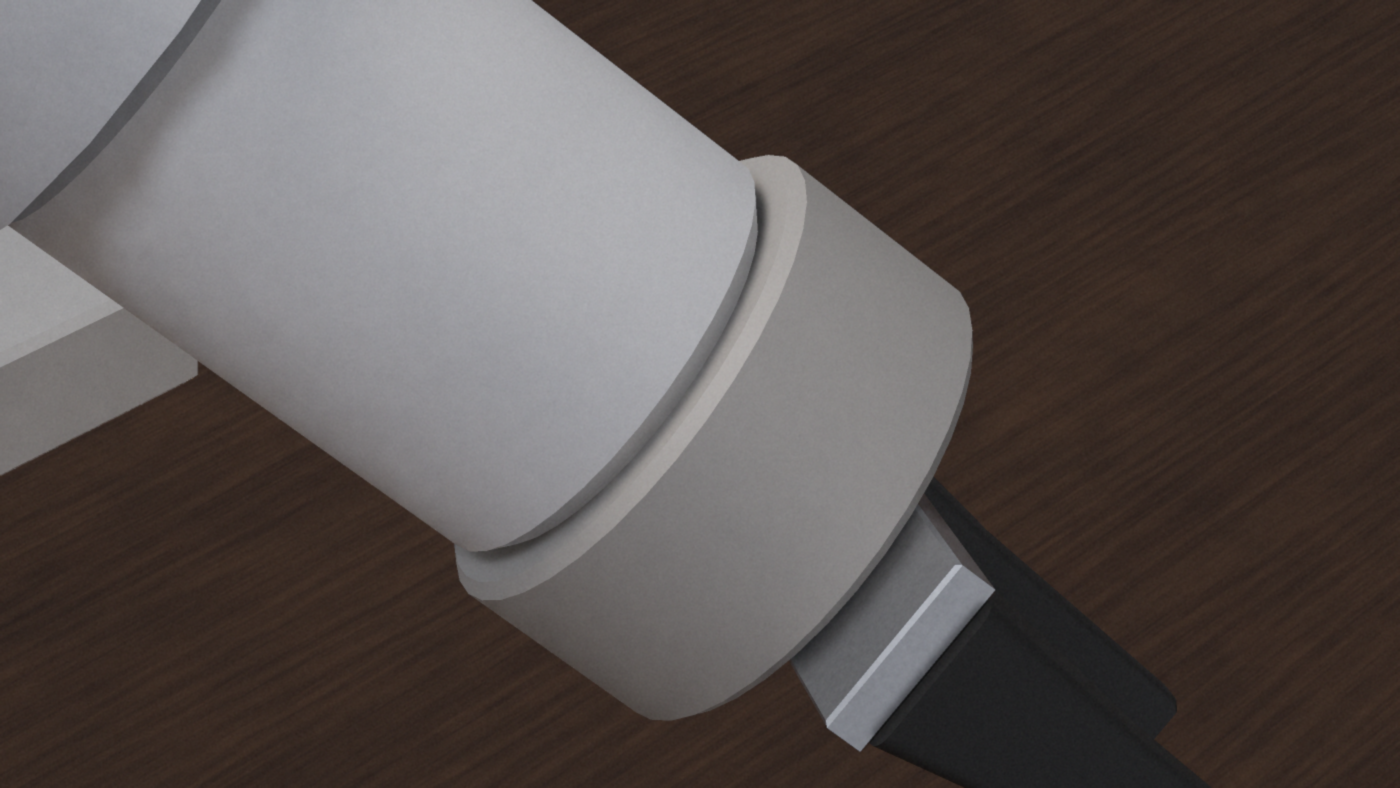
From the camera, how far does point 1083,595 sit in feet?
7.16

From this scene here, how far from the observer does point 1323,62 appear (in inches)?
108.16

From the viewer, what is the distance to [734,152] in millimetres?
2586

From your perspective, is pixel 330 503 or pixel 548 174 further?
pixel 330 503

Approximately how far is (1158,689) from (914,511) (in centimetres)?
9.0

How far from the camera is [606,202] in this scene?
0.46 meters

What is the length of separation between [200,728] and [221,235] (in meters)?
1.61

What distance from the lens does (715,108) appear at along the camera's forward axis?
2636 mm

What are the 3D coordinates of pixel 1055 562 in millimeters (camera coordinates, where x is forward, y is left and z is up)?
(2207, -194, -92)

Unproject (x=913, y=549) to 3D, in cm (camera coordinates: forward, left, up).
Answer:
(46.6, -2.5, -1.8)

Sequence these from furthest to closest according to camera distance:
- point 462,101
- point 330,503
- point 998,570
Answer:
point 330,503, point 998,570, point 462,101

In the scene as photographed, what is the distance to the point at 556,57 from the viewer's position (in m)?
0.47

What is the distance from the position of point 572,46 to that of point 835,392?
0.166ft

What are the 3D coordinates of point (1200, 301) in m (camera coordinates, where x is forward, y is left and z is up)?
(2.460, -0.304, 0.056)

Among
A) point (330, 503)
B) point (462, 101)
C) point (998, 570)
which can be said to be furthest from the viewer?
point (330, 503)

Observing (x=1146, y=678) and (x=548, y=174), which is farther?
(x=1146, y=678)

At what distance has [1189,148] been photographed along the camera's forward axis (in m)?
2.63

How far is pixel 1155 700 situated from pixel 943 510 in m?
0.04

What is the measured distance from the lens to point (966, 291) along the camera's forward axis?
8.047 ft

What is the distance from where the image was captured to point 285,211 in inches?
17.63

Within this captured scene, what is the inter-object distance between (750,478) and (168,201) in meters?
0.07

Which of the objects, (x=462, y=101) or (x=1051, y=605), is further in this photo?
(x=1051, y=605)

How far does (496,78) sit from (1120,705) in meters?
0.14
